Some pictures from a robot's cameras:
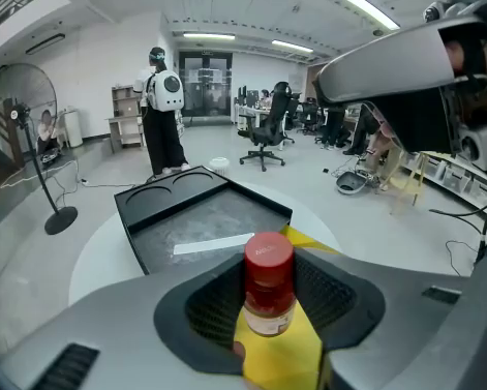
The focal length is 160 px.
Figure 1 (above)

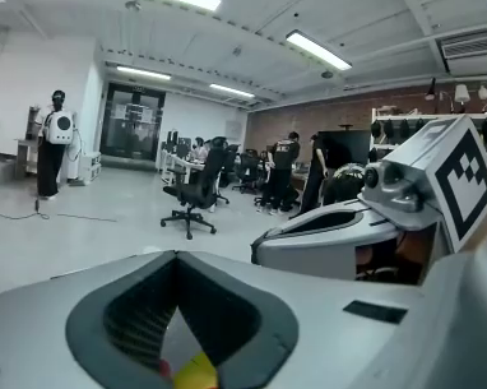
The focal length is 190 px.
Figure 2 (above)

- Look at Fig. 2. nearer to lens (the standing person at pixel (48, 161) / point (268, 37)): the standing person at pixel (48, 161)
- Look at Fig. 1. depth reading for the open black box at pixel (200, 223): 0.24 meters
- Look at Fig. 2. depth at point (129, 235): 1.82 meters
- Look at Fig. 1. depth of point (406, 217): 1.18 meters
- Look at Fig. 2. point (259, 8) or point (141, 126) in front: point (259, 8)
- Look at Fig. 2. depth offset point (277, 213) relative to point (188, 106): -0.65 meters
